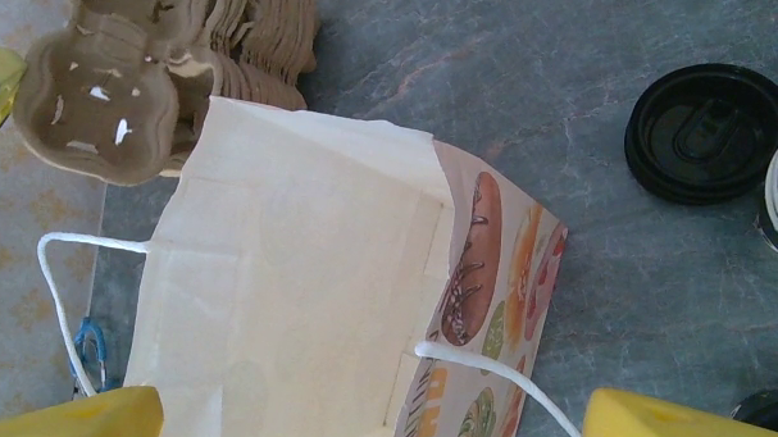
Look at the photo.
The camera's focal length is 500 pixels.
If a wipe transition reveals the image starting from the left edge, is the gripper revealed before or after the black lid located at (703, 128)? Format: JSON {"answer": "before"}
To put the black lid dead centre, is aiming the camera a bit more to the left the correct fix? Format: JSON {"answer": "no"}
